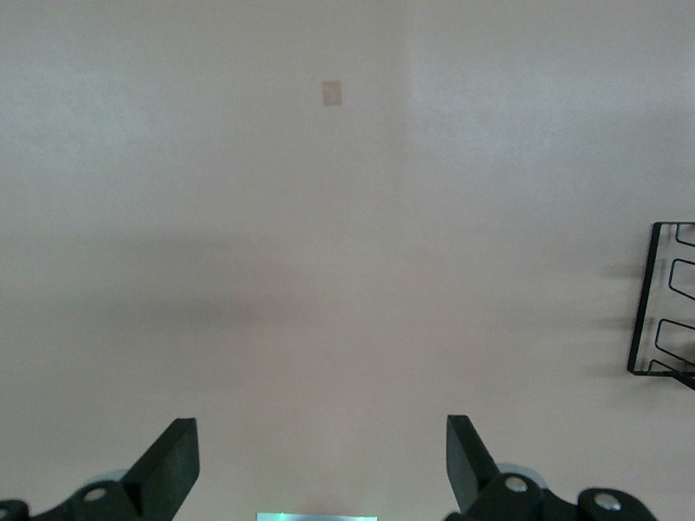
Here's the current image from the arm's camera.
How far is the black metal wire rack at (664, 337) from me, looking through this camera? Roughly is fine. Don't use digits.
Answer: Sixty-one centimetres
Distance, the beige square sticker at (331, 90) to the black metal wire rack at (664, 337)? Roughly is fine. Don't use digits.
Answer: Fifty-nine centimetres
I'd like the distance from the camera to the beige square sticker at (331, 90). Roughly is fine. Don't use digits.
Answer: Fifty-three centimetres
